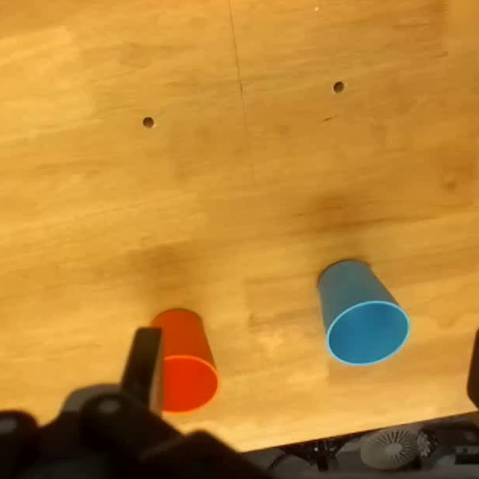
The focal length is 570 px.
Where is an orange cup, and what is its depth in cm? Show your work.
Position in the image: (190, 345)
Edges: (179, 309), (192, 410)
Apparent size = √((192 − 179)² + (410 − 309)²) = 102 px
True size ≈ 10.3 cm
Distance from the camera = focal length × true size / apparent size = 570 × 10.3 / 102 = 57.6 cm
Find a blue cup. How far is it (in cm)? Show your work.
Position in the image: (368, 325)
Edges: (356, 260), (373, 363)
Apparent size = √((373 − 356)² + (363 − 260)²) = 104 px
True size ≈ 10.3 cm
Distance from the camera = focal length × true size / apparent size = 570 × 10.3 / 104 = 56.5 cm
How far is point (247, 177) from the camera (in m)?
0.527
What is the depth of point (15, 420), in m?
0.106
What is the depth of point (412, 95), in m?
0.496
